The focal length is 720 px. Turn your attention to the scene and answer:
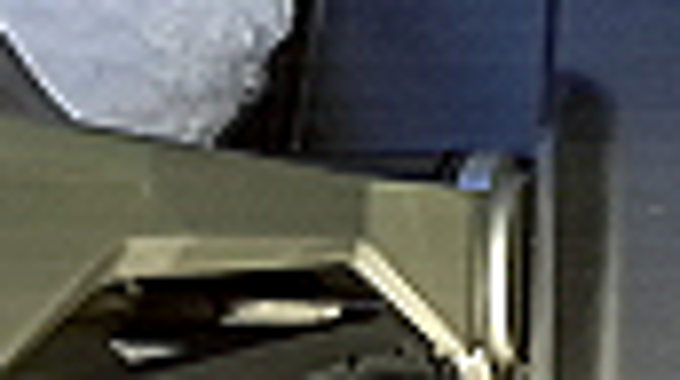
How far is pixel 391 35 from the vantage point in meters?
0.452

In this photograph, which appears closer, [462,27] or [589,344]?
[589,344]

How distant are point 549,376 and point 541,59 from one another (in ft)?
0.595

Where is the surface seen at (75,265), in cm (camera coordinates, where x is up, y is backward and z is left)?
(-1.4, -13.4, 4.6)

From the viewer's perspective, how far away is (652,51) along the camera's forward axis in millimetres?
361

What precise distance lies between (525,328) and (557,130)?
0.105 meters

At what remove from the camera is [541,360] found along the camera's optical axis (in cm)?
32.6

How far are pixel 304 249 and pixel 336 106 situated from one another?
0.853 ft

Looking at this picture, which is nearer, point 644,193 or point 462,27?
point 644,193

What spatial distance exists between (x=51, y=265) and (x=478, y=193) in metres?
0.204

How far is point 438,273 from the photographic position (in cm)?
26.9

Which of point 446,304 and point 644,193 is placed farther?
point 644,193

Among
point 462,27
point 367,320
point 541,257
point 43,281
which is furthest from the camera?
point 462,27

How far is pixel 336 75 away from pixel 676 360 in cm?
26.2

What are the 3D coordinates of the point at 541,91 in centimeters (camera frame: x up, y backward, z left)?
(5.5, -38.8, -11.2)

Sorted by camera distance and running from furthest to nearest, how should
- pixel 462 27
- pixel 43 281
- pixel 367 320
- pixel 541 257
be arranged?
pixel 462 27 > pixel 541 257 > pixel 367 320 > pixel 43 281

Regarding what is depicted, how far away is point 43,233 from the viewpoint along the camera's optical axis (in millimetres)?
129

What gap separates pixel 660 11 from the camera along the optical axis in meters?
0.366

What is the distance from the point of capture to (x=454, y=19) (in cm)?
43.8

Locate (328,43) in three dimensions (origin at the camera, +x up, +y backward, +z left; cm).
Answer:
(9.2, -46.7, 0.6)

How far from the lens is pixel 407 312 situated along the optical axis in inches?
10.20

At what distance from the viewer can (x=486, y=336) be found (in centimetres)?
29.9

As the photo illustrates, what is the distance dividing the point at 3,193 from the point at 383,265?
137mm
